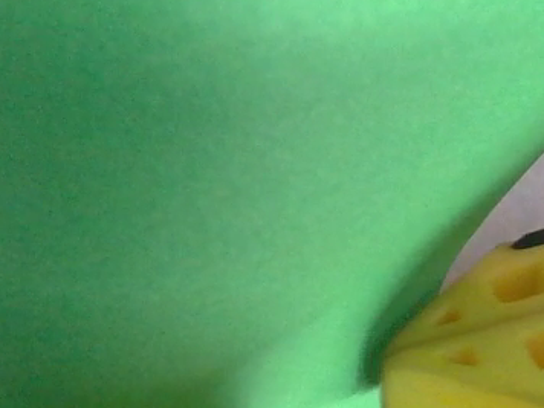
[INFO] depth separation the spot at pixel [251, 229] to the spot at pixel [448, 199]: 3.9 cm.
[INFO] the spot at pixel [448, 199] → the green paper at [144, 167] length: 7.1 cm.
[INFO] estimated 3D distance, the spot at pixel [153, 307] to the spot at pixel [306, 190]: 2.8 cm.
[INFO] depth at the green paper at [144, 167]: 6.6 cm.
